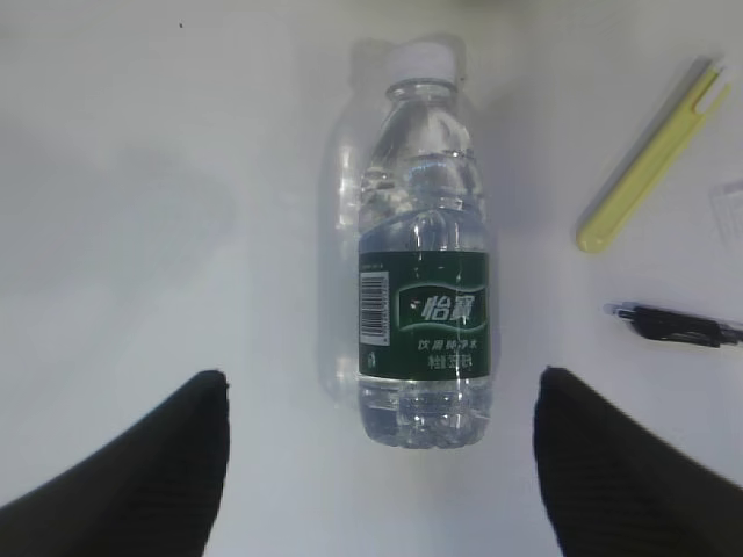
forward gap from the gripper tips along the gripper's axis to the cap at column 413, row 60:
0.171 m
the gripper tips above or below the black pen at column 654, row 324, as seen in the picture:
below
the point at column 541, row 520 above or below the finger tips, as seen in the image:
below
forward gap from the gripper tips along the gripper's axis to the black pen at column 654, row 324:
0.166 m
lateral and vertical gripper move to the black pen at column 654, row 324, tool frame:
right: 0.143 m; down: 0.065 m
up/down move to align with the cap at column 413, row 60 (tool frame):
up: 0.064 m
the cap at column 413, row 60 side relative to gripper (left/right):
right
